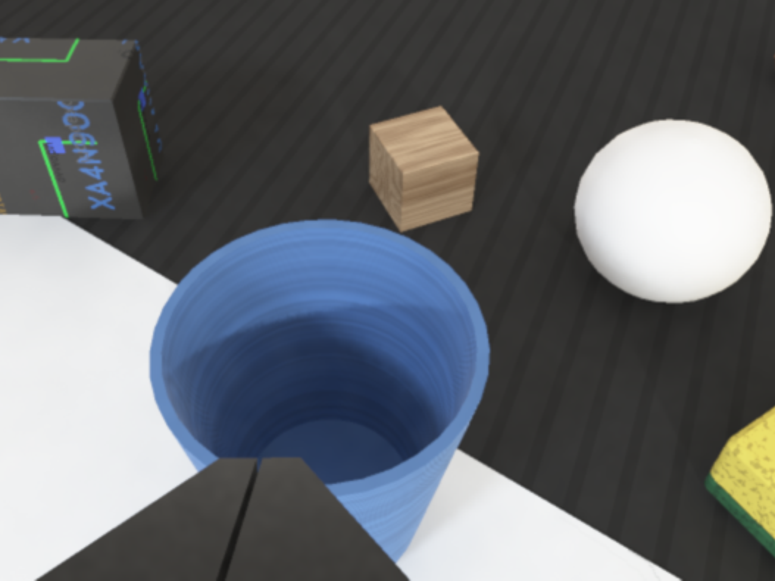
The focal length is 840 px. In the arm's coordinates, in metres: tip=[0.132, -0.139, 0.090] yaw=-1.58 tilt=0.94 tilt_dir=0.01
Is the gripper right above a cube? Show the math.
Cube: pixel (422, 168)
Spot straight below the gripper: below the picture
Error right in the picture ≈ 0.047 m
Error up in the picture ≈ 0.180 m
Picture right, in the arm's axes = (cos(yaw), sin(yaw)) = (cos(-1.58), sin(-1.58)) = (-0.009, -1.000)
Picture up, in the arm's axes = (-sin(yaw), cos(yaw)) = (1.000, -0.009)
Move = error right * picture right + error up * picture up = 0.047 * (-0.009, -1.000) + 0.180 * (1.000, -0.009) = (0.180, -0.049) m
Target = tip + move = (0.132, -0.139) + (0.180, -0.049) = (0.312, -0.188) m
Length of the move = sqrt(0.180^2 + (-0.049)^2) = 0.187 m
Lined up (within 0.02 m)? 0.187 >= 0.02, so no
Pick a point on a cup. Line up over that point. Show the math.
Cup: pixel (325, 364)
Spot straight below the gripper: below the picture
Error right in the picture ≈ 0.008 m
Error up in the picture ≈ 0.090 m
Picture right, in the arm's axes = (cos(yaw), sin(yaw)) = (cos(-1.58), sin(-1.58)) = (-0.009, -1.000)
Picture up, in the arm's axes = (-sin(yaw), cos(yaw)) = (1.000, -0.009)
Move = error right * picture right + error up * picture up = 0.008 * (-0.009, -1.000) + 0.090 * (1.000, -0.009) = (0.090, -0.009) m
Target = tip + move = (0.132, -0.139) + (0.090, -0.009) = (0.222, -0.148) m
Length of the move = sqrt(0.090^2 + (-0.009)^2) = 0.090 m
Lined up before moving (within 0.02 m)? 0.090 >= 0.02, so no
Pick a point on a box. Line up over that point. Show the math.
Box: pixel (46, 125)
Spot straight below the gripper: below the picture
Error right in the picture ≈ -0.099 m
Error up in the picture ≈ 0.191 m
Picture right, in the arm's axes = (cos(yaw), sin(yaw)) = (cos(-1.58), sin(-1.58)) = (-0.009, -1.000)
Picture up, in the arm's axes = (-sin(yaw), cos(yaw)) = (1.000, -0.009)
Move = error right * picture right + error up * picture up = -0.099 * (-0.009, -1.000) + 0.191 * (1.000, -0.009) = (0.192, 0.097) m
Target = tip + move = (0.132, -0.139) + (0.192, 0.097) = (0.324, -0.042) m
Length of the move = sqrt(0.192^2 + 0.097^2) = 0.215 m
Lined up before moving (within 0.02 m)? 0.215 >= 0.02, so no
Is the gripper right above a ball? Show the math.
Ball: pixel (672, 211)
Spot straight below the gripper: below the picture
Error right in the picture ≈ 0.124 m
Error up in the picture ≈ 0.130 m
Picture right, in the arm's axes = (cos(yaw), sin(yaw)) = (cos(-1.58), sin(-1.58)) = (-0.009, -1.000)
Picture up, in the arm's axes = (-sin(yaw), cos(yaw)) = (1.000, -0.009)
Move = error right * picture right + error up * picture up = 0.124 * (-0.009, -1.000) + 0.130 * (1.000, -0.009) = (0.129, -0.125) m
Target = tip + move = (0.132, -0.139) + (0.129, -0.125) = (0.261, -0.264) m
Length of the move = sqrt(0.129^2 + (-0.125)^2) = 0.180 m
Lined up (within 0.02 m)? 0.180 >= 0.02, so no
